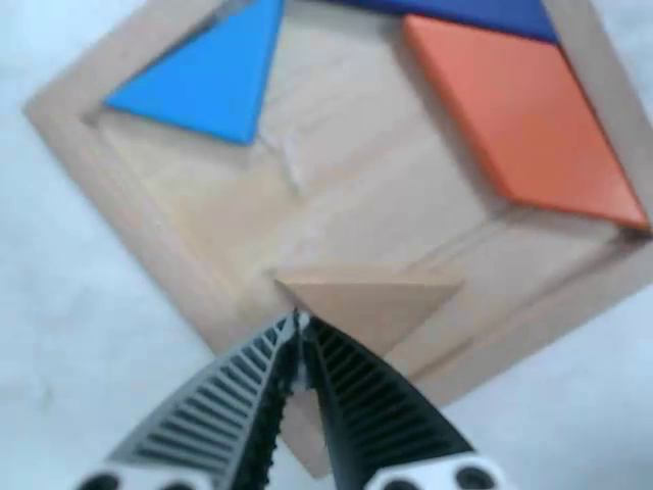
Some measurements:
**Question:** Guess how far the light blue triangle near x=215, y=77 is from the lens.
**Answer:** Estimated at 0.102 m.

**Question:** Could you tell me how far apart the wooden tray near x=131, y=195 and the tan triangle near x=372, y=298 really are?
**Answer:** My estimate is 0.066 m.

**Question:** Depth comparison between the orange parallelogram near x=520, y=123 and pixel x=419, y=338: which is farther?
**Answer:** Pixel x=419, y=338 is the farther one.

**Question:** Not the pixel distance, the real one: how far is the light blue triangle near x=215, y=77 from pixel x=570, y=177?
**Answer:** Estimated: 0.084 m.

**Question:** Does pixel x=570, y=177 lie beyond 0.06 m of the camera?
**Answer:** yes

